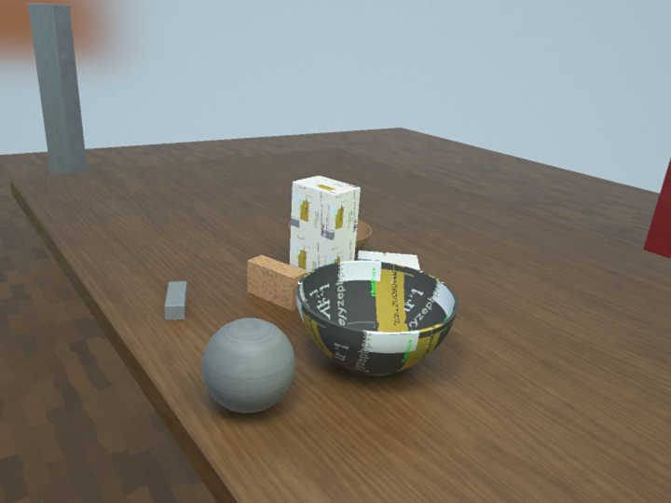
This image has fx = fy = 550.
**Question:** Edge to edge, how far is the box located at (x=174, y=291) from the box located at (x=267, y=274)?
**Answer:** 61 millimeters

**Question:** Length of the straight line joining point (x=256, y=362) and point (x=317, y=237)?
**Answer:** 190 millimeters

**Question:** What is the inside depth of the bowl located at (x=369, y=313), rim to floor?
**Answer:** 62 millimeters

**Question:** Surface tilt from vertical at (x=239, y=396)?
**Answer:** 5 deg

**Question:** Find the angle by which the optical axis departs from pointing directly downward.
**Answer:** 68 deg

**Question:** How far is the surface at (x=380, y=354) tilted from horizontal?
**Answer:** 69 deg

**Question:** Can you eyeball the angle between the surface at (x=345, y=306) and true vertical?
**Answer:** 37 deg

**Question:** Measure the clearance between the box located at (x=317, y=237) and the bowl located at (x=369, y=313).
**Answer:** 24 millimeters

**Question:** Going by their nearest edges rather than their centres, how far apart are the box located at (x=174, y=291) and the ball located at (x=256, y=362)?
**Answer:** 106 millimeters

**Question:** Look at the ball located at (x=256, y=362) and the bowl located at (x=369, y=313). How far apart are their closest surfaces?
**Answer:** 21 millimeters

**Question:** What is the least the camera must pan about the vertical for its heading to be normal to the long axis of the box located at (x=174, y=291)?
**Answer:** 79 deg

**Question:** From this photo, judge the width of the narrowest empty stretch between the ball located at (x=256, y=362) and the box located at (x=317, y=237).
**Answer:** 125 millimeters

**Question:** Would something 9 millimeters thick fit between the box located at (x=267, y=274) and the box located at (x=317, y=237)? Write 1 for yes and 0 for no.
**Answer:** 0

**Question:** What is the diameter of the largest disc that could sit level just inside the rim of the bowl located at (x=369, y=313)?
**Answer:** 126 millimeters

